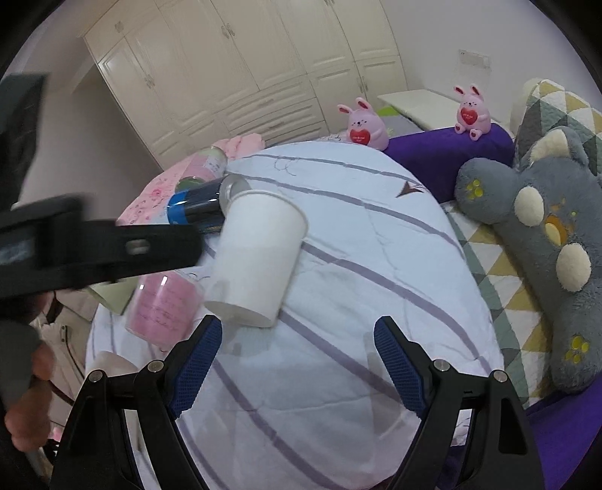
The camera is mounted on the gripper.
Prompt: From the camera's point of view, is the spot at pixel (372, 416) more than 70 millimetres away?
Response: Yes.

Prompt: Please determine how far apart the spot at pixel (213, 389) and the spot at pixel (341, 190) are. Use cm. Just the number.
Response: 22.4

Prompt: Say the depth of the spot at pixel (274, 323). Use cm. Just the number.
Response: 16.7

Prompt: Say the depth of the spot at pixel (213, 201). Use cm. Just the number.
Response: 23.3

